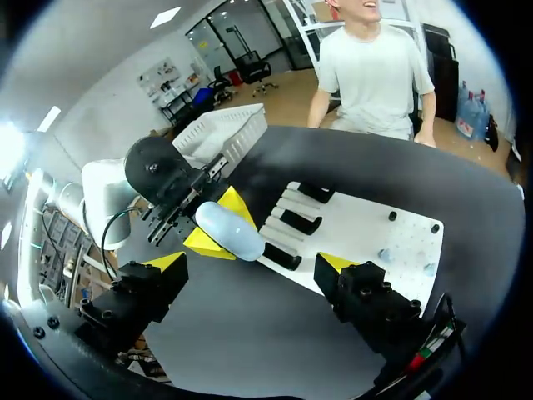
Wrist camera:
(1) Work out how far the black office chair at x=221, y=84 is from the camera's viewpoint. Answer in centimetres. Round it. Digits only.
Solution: 338
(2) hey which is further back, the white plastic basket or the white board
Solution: white plastic basket
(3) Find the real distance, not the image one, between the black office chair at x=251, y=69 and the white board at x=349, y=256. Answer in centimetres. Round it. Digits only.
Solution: 341
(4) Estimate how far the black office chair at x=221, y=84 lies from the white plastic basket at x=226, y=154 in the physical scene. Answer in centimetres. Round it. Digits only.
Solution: 386
